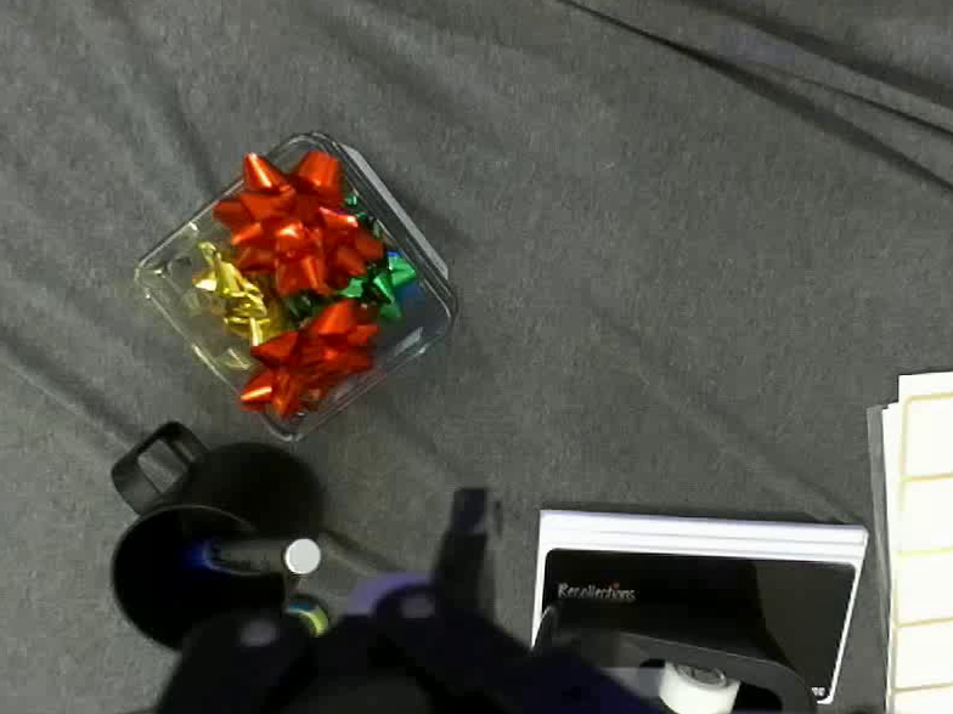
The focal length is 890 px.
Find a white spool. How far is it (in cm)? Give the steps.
Location: (697, 692)
Edge pixels: (660, 687), (735, 700)
Size in the image = √((735 − 660)² + (700 − 687)²) = 76 px
Real size ≈ 4.2 cm
Depth = focal length × real size / size in the image = 890 × 4.2 / 76 = 49.2 cm
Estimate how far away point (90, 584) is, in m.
0.541
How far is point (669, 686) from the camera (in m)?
0.496
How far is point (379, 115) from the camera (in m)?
0.449
